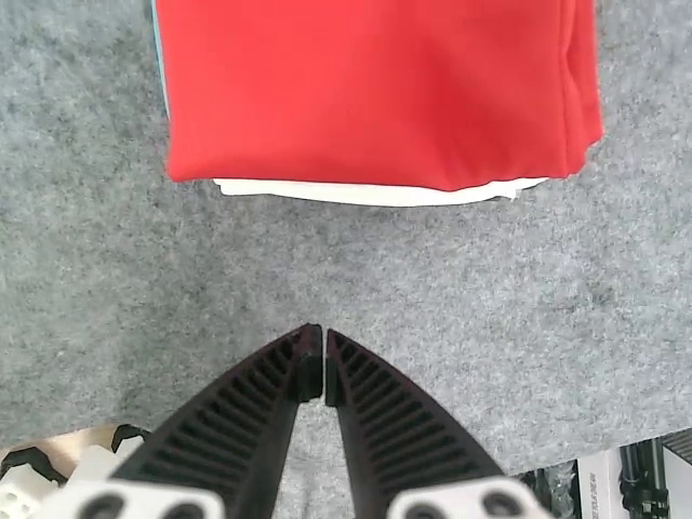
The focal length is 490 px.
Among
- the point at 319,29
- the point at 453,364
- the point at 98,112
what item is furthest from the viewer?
the point at 453,364

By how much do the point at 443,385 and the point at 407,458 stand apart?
0.194 meters

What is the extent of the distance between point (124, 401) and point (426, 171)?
0.626ft

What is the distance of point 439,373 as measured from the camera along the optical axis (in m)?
0.271

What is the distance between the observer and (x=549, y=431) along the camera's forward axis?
0.291 meters

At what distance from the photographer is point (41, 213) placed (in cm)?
22.0

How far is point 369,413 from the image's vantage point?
0.325 ft

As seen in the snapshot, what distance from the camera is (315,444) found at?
0.884ft

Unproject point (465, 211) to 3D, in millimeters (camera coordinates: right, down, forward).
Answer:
(56, -25, 250)

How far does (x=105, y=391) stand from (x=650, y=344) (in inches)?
11.84

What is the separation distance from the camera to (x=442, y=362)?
0.270 m

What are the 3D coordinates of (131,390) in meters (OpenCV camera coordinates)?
(-0.113, 0.066, 0.246)

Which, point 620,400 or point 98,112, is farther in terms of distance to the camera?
point 620,400

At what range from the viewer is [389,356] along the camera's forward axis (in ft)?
0.866

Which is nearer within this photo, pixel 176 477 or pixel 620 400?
pixel 176 477

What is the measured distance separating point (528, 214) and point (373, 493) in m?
0.206

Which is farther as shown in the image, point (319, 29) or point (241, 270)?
point (241, 270)

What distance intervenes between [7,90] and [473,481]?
9.31 inches

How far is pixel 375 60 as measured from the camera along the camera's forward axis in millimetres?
159

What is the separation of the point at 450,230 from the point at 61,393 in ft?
0.691

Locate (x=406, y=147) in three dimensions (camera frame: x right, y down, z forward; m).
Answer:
(0.017, -0.038, 0.166)

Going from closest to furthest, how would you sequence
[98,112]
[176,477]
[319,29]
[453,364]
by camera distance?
[176,477], [319,29], [98,112], [453,364]

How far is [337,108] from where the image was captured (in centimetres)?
16.2
